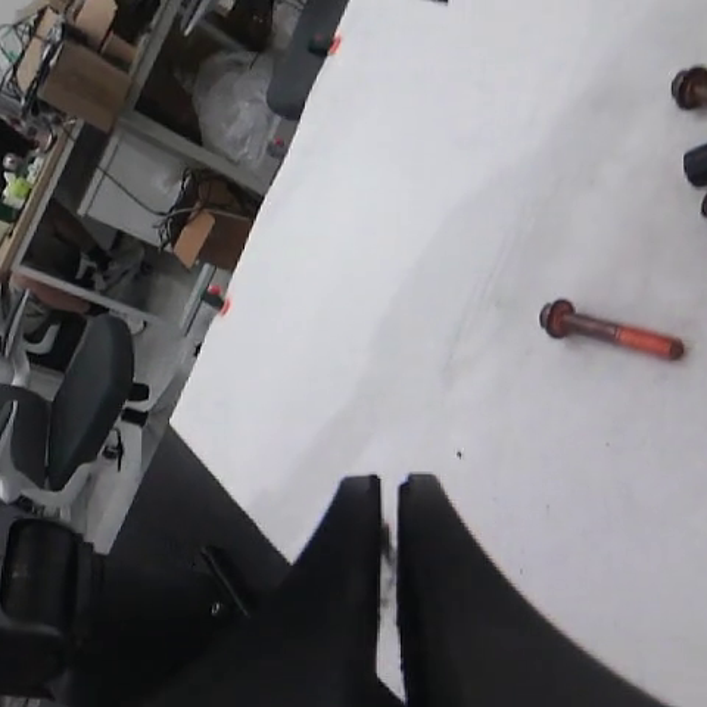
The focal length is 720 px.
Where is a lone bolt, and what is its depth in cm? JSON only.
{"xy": [613, 332], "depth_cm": 32.7}
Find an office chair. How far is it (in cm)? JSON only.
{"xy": [75, 407], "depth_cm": 221.6}
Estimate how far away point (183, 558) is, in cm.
60.2
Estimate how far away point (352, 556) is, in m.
0.09
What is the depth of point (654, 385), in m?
0.31
